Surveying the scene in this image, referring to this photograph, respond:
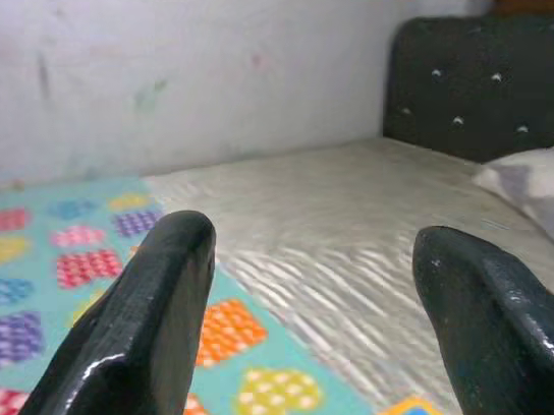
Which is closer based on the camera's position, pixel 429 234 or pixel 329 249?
pixel 429 234

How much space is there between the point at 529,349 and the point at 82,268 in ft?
3.199

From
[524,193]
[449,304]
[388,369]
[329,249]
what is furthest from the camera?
[524,193]

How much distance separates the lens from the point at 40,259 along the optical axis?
3.076ft

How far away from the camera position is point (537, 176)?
1168 millimetres

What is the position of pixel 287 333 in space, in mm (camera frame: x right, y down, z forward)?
(19, 221, 723)

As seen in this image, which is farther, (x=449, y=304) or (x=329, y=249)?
(x=329, y=249)

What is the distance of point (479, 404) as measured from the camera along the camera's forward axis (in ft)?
0.241

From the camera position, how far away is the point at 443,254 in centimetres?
8.8

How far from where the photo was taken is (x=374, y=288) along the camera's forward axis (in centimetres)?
84.8

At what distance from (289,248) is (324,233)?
125mm

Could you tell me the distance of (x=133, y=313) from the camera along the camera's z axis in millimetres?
63

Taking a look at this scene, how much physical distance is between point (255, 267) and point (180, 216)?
841mm

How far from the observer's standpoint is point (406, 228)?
111.7 centimetres

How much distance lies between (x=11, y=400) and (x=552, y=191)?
1.259 meters

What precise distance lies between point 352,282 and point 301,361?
25.7 cm

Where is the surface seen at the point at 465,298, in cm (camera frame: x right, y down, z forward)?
(3.6, 1.7, 7.7)

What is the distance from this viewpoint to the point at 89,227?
1083 millimetres

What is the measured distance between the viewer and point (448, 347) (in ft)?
0.282

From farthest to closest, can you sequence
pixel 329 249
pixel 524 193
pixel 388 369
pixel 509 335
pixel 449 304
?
1. pixel 524 193
2. pixel 329 249
3. pixel 388 369
4. pixel 449 304
5. pixel 509 335

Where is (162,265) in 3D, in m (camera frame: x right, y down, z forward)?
(-0.020, 0.010, 0.074)

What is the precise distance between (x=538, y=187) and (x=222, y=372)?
3.297 ft

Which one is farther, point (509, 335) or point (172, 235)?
point (172, 235)
